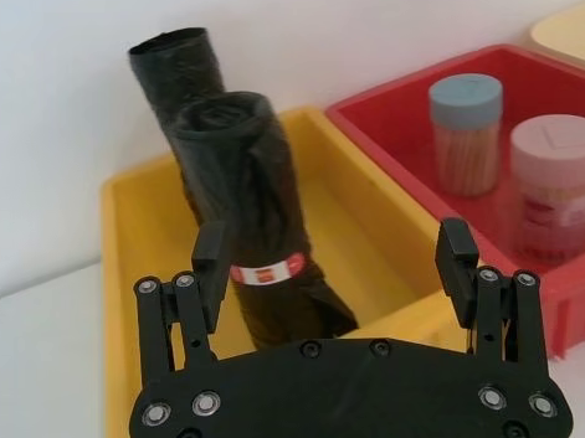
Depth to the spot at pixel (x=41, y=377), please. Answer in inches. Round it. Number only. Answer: 13
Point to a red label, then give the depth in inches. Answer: (x=266, y=273), 9 inches
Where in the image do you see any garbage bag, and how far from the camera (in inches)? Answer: (x=247, y=204), 8 inches
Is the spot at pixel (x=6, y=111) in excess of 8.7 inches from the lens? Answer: Yes.
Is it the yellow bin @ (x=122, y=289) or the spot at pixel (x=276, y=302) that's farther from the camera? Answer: yellow bin @ (x=122, y=289)
